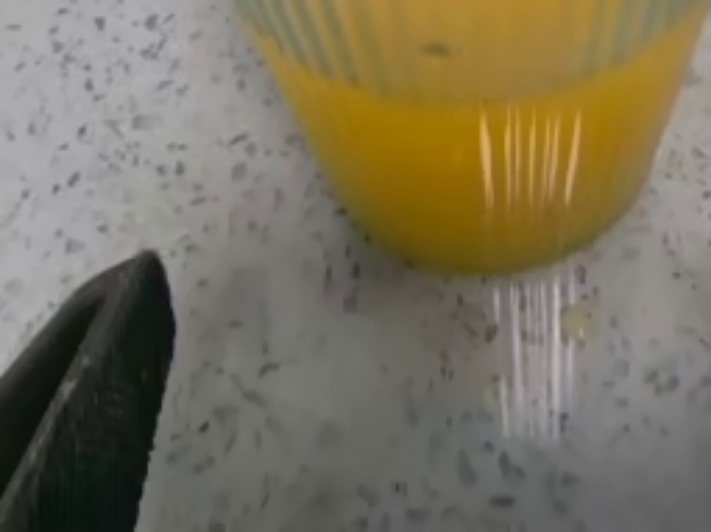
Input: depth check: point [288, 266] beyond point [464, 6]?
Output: Yes
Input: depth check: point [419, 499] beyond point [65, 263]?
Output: No
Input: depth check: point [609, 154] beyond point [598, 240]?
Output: No
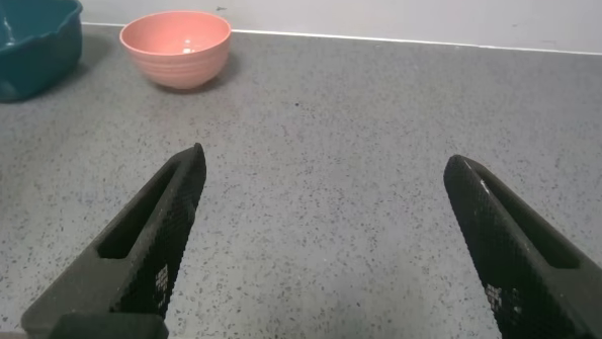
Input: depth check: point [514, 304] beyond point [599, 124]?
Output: No
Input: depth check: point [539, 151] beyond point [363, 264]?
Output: Yes
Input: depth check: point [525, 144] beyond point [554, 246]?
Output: Yes
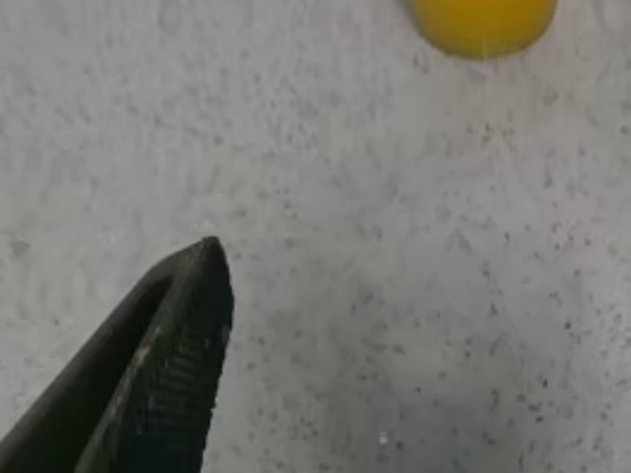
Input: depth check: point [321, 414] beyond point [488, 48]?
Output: No
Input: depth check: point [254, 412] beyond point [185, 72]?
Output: No
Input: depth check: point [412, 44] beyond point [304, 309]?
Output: Yes
